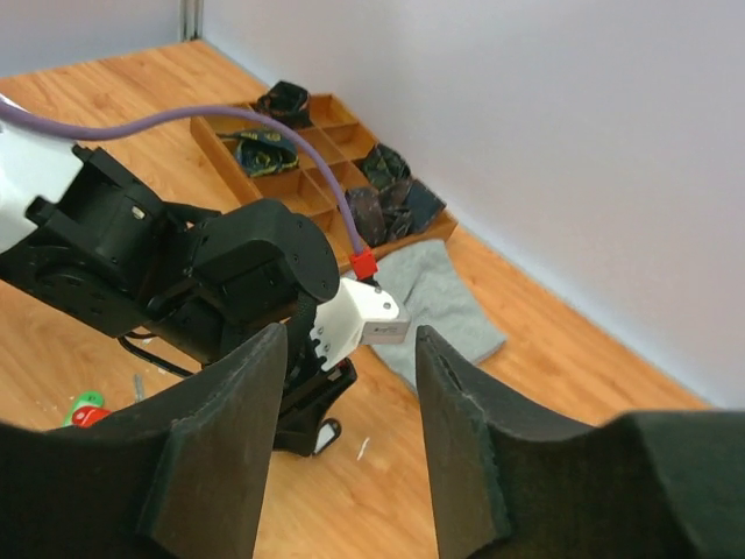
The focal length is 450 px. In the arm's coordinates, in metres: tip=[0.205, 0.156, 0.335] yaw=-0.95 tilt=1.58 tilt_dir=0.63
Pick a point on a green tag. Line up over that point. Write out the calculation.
Green tag: at (89, 398)
Spot straight below the gripper: (244, 538)
Gap right in the picture ≈ -0.162 m
Gap up in the picture ≈ 0.104 m
Picture right, in the arm's axes = (cos(yaw), sin(yaw)) = (cos(-0.95), sin(-0.95)) = (0.582, -0.813)
Picture up, in the arm's axes = (-sin(yaw), cos(yaw)) = (0.813, 0.582)
Move = gap right × picture right + gap up × picture up = -0.162 × (0.582, -0.813) + 0.104 × (0.813, 0.582) = (-0.010, 0.192) m
Goal = tip + move = (0.205, 0.156) + (-0.010, 0.192) = (0.195, 0.348) m
Distance to move = √((-0.010)² + 0.192²) = 0.192 m
Lined up to begin with (within 0.02 m)? 0.192 ≥ 0.02, so no
